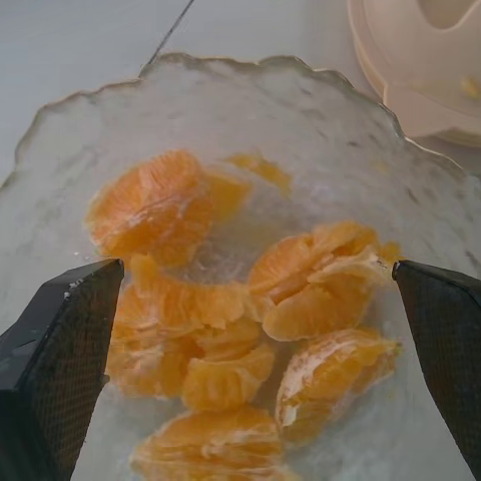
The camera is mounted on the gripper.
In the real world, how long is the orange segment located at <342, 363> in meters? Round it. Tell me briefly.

Approximately 0.05 meters.

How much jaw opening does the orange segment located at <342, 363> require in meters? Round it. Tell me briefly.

Something like 0.03 meters.

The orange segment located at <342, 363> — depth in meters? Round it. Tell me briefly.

Maybe 0.14 meters.

